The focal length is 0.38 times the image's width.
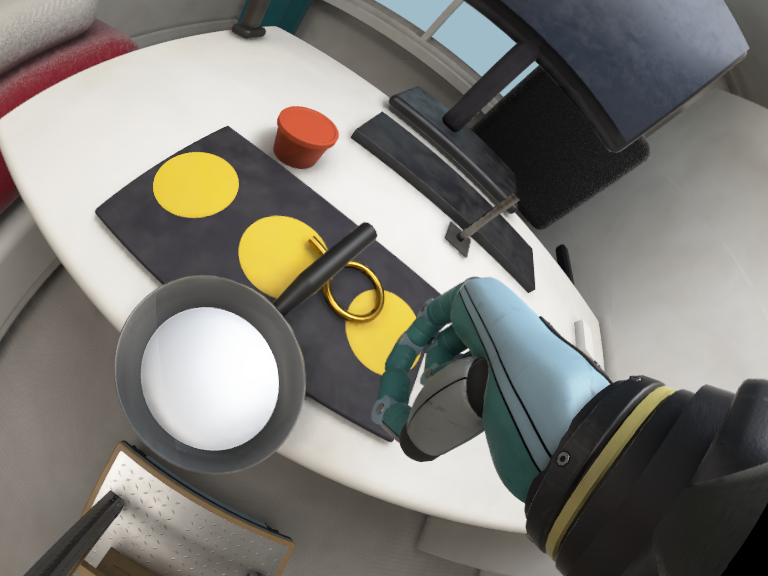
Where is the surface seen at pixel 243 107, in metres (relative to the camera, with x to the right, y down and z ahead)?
(-0.226, -0.291, 0.367)

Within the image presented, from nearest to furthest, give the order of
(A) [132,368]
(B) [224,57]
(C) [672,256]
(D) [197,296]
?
(A) [132,368] < (D) [197,296] < (B) [224,57] < (C) [672,256]

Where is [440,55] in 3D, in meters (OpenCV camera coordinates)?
(0.398, -1.637, 1.559)

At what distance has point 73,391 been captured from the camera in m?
0.485

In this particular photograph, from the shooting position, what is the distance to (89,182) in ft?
0.627

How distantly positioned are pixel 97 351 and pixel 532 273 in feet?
4.211

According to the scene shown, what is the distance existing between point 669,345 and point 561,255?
68.6 centimetres

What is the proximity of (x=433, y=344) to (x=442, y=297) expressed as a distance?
0.032 metres

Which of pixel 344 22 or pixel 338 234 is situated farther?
pixel 344 22

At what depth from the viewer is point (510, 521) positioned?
313 mm

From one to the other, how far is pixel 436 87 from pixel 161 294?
2325 millimetres

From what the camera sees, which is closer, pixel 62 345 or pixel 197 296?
pixel 197 296

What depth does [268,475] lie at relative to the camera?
2.486 feet

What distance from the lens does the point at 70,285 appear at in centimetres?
58.2

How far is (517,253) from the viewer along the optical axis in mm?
607

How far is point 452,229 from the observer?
0.511 meters

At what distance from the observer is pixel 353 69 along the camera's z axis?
1.903 m

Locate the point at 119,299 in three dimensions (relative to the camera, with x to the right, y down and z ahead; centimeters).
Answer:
(-24.1, 1.0, 18.7)

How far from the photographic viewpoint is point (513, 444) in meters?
0.064

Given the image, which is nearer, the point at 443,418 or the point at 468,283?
the point at 443,418

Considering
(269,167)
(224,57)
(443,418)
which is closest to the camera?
(443,418)

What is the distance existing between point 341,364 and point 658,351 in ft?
3.287

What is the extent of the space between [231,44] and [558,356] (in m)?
0.777
